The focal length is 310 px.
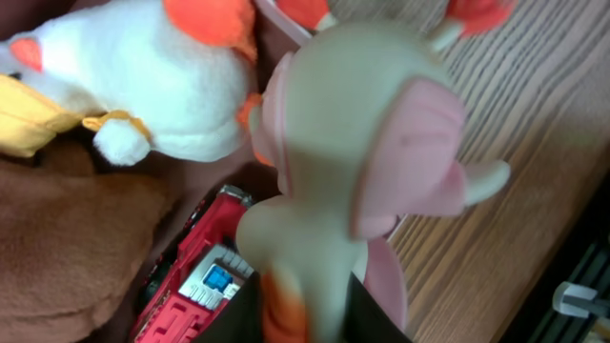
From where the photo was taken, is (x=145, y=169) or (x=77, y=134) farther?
(x=145, y=169)

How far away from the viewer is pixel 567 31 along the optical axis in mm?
250

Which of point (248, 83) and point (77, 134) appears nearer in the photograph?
point (248, 83)

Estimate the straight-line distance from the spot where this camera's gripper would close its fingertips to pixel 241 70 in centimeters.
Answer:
9.0

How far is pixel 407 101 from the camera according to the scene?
0.251ft

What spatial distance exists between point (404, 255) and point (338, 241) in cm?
18.8

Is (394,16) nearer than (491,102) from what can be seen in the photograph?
Yes

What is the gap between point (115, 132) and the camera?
0.127 meters

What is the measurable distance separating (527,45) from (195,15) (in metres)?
0.257

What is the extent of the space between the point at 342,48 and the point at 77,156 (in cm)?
15.5

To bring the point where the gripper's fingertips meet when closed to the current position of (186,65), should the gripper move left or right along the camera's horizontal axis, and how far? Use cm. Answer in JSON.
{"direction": "left", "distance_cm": 4.5}

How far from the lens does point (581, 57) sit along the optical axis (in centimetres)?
25.7

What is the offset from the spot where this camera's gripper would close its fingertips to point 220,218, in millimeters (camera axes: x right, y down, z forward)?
(-48, -7, 83)

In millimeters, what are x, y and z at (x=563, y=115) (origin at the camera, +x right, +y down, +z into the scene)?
(221, -48, 262)

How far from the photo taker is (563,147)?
10.51 inches

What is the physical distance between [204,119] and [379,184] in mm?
85

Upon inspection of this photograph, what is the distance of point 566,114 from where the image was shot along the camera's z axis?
262 mm

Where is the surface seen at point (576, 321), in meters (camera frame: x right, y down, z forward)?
(0.235, 0.130, 0.266)

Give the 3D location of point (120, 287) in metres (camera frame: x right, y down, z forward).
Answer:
(-0.084, 0.052, 0.140)

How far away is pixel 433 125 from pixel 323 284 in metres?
0.050

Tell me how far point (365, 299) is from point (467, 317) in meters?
0.257

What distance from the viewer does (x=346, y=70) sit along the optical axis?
76mm

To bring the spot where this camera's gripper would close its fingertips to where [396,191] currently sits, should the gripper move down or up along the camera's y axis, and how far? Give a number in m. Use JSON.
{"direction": "up", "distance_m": 0.028}

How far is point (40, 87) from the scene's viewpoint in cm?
13.0

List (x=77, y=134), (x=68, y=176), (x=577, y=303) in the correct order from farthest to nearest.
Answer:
(x=577, y=303) > (x=77, y=134) > (x=68, y=176)

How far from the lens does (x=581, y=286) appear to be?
0.871ft

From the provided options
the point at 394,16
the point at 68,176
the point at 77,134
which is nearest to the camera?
the point at 68,176
